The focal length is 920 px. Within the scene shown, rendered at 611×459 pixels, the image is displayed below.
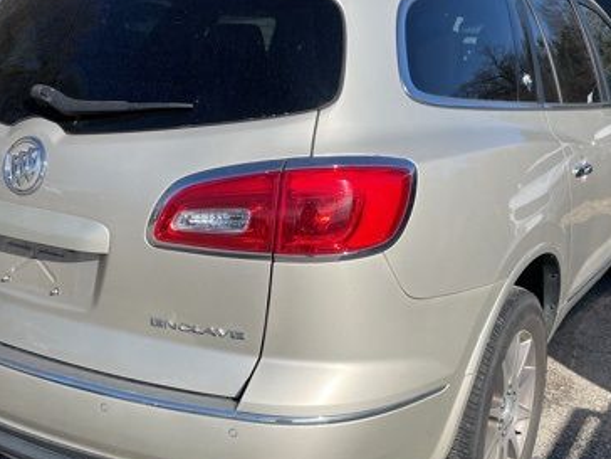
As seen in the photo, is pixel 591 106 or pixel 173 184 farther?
pixel 591 106

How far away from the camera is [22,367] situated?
7.99 feet

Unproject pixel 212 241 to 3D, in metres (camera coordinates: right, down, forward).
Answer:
(-0.22, 0.03, 2.18)

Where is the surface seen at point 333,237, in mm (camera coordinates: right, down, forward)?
(64, 19, 2143)

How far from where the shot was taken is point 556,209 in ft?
10.1

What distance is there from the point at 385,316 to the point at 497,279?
21.4 inches

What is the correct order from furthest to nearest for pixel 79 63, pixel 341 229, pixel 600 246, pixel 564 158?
1. pixel 600 246
2. pixel 564 158
3. pixel 79 63
4. pixel 341 229

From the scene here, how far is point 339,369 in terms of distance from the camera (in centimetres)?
218

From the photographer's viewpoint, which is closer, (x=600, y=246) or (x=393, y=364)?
(x=393, y=364)

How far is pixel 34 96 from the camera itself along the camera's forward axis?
2479 millimetres

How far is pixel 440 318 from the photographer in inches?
93.6

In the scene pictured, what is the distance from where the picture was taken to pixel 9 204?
246cm

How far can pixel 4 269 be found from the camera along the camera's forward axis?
2.53 m

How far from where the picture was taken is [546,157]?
301 centimetres

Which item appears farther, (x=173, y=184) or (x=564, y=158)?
(x=564, y=158)

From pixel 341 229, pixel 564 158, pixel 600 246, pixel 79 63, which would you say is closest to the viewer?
pixel 341 229

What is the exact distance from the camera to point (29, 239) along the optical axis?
7.94 feet

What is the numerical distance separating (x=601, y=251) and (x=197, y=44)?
2.28 m

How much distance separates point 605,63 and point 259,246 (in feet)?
8.44

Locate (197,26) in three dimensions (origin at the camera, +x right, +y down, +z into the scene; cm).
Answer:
(-29, -54, 243)

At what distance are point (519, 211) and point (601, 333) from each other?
7.45 ft

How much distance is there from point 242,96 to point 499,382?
4.09 ft

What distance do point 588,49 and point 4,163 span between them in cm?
254
